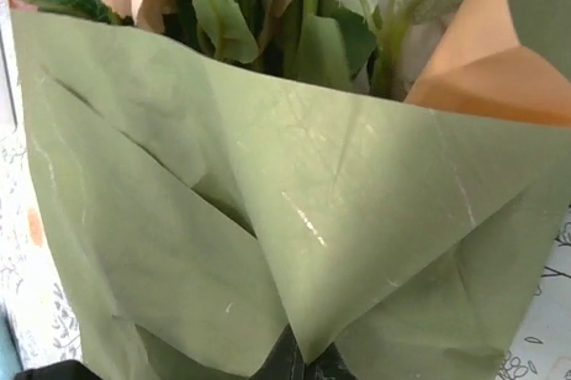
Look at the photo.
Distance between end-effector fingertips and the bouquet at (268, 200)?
4.9 centimeters
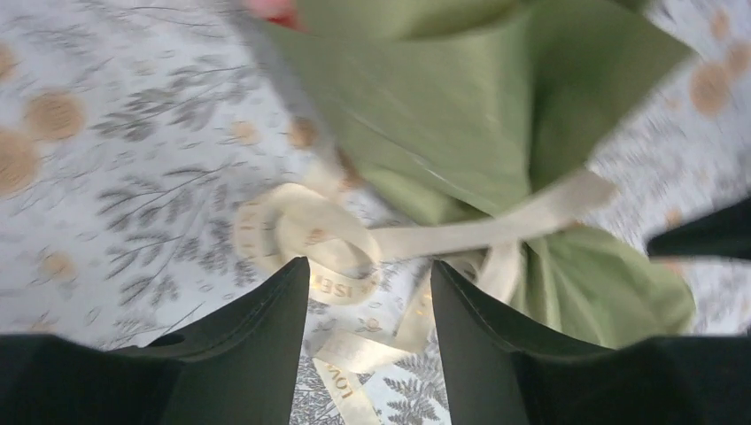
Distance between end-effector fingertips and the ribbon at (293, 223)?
12.5 centimeters
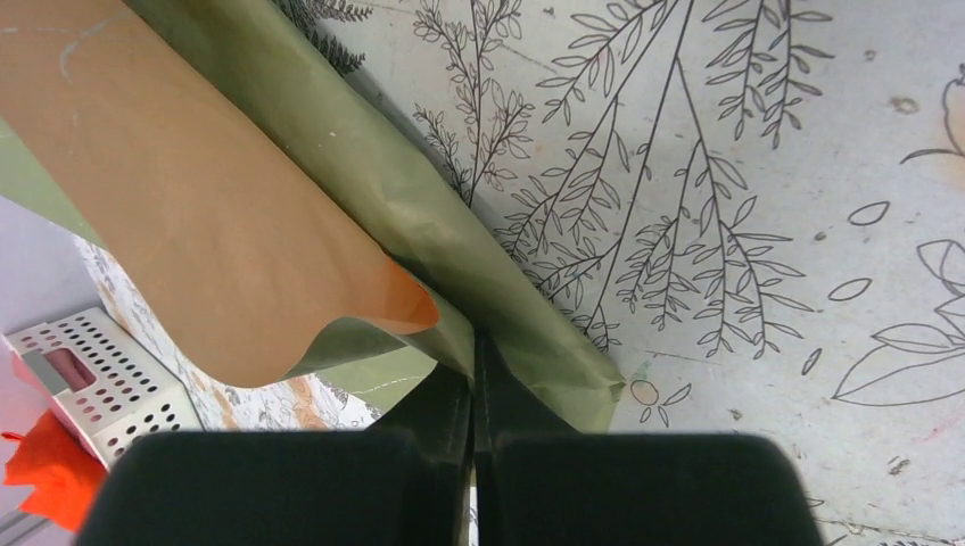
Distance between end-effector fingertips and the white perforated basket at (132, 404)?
44.9 centimeters
